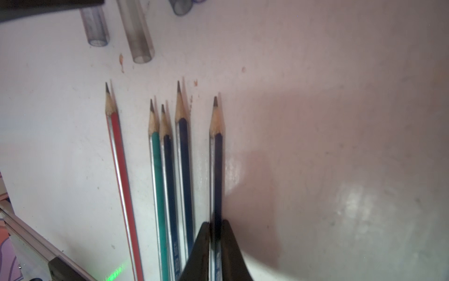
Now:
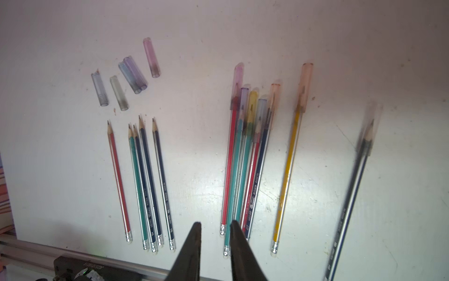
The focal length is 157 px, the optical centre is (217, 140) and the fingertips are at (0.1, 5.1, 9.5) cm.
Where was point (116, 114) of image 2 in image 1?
[125, 70]
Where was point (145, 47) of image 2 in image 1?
out of view
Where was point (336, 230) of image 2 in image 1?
out of view
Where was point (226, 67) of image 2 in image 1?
out of view
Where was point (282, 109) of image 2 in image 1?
out of view
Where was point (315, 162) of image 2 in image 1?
out of view
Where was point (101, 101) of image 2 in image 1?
[90, 33]
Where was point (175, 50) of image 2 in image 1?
out of view
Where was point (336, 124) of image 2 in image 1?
out of view
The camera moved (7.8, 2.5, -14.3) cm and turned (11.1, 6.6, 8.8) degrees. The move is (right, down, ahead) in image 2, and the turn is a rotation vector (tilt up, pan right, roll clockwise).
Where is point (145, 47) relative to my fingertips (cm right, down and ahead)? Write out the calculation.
Match in image 1: out of view, so can't triangulate
Depth ≈ 22.2 cm
Right of the camera ≈ -10.2 cm
Down from the camera ≈ -12.2 cm
Offset = (right, down, depth) - fingertips = (-10.2, -12.2, 22.2) - (0.1, 5.1, 9.5) = (-10.3, -17.3, 12.7) cm
Would closing now pinch that exact spot? no
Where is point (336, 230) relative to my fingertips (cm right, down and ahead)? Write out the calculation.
Match in image 1: out of view, so can't triangulate
Depth ≈ 17.5 cm
Right of the camera ≈ 13.3 cm
Down from the camera ≈ 9.4 cm
Offset = (right, down, depth) - fingertips = (13.3, 9.4, 17.5) - (0.1, 5.1, 9.5) = (13.2, 4.3, 8.0) cm
Would closing now pinch that exact spot? no
